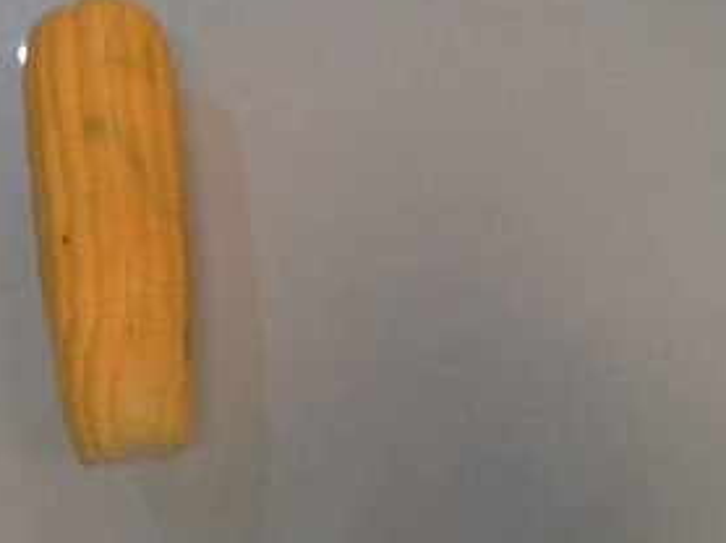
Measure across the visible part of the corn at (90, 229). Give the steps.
Physical size ≈ 4.7 cm
Edge pixels: (37, 235), (188, 220)
Size in pixels = √((188 - 37)² + (235 - 220)²) = 152 px
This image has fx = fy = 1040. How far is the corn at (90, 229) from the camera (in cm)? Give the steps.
Depth = focal length × physical size / size in pixels = 1040 × 4.7 / 152 = 32.2 cm
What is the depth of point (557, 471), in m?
0.336
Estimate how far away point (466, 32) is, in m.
0.373
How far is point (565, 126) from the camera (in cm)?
35.9
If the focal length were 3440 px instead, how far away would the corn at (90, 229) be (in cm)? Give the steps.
Depth = focal length × physical size / size in pixels = 3440 × 4.7 / 152 = 106.4 cm
